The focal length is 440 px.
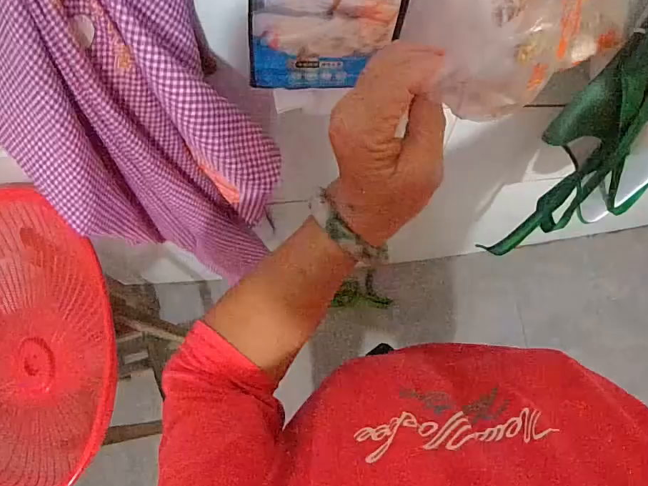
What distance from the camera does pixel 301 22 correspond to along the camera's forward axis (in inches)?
12.69

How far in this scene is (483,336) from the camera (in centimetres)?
131.9

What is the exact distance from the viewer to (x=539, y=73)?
0.983 feet

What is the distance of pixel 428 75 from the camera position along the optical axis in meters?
0.222

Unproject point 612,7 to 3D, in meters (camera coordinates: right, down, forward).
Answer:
(0.241, -0.206, 0.283)

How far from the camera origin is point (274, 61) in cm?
35.9

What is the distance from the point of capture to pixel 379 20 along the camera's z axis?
0.319 metres

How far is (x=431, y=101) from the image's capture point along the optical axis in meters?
0.240

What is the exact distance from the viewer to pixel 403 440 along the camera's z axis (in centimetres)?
27.0

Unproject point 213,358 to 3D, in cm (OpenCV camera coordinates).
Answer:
(-8.6, 8.5, 31.7)

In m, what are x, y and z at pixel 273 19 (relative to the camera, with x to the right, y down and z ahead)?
(-0.049, -0.171, 0.318)

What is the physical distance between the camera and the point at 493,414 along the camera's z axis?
11.31 inches
